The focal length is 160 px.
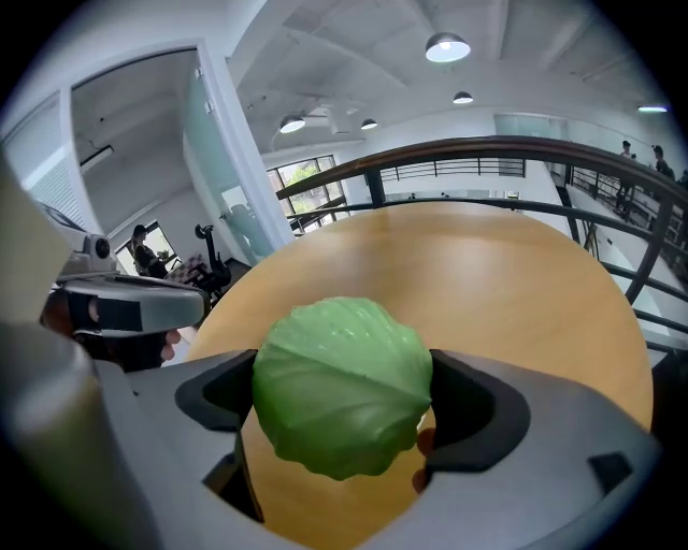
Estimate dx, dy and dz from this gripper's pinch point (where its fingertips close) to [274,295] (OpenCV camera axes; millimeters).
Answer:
(-154, 5, 255)

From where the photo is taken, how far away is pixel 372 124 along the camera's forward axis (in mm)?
4558

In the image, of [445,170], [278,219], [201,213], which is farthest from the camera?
[445,170]

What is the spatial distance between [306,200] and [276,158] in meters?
1.606

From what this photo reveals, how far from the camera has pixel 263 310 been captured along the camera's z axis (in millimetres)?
327

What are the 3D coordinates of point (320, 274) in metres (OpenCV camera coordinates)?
(-0.053, 0.008, 0.379)

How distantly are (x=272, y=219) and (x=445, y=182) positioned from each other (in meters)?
5.768

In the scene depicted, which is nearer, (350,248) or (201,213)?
(350,248)

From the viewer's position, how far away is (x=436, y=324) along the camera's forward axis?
19.1 cm

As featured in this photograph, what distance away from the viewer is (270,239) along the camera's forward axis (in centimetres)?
112.4

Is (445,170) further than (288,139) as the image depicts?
Yes

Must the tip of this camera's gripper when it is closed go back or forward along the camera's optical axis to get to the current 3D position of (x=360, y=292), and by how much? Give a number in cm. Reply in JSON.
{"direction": "forward", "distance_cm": 18.1}

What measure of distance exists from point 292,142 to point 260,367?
5.583 metres

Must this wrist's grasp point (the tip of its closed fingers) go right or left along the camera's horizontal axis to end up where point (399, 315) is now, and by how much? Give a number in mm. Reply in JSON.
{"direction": "right", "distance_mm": 88}

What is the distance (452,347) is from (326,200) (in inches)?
242.15

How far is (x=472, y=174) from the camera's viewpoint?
3.709 m

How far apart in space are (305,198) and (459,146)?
17.357 feet

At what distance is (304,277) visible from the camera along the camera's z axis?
388mm

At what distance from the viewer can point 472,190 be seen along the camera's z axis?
384.4cm

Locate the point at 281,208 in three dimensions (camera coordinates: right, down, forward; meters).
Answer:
(-0.458, -0.457, 1.109)

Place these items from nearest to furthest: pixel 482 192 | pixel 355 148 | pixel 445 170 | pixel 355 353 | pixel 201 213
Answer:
1. pixel 355 353
2. pixel 201 213
3. pixel 482 192
4. pixel 445 170
5. pixel 355 148

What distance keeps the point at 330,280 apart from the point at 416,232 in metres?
0.263

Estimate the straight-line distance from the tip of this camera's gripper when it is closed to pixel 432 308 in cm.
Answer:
17.2

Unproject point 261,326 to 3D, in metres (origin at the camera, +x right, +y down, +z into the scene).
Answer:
(-0.159, 0.108, 0.289)

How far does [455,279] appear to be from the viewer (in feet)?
0.786

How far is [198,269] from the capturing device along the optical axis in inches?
70.19

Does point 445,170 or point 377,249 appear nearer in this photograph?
point 377,249
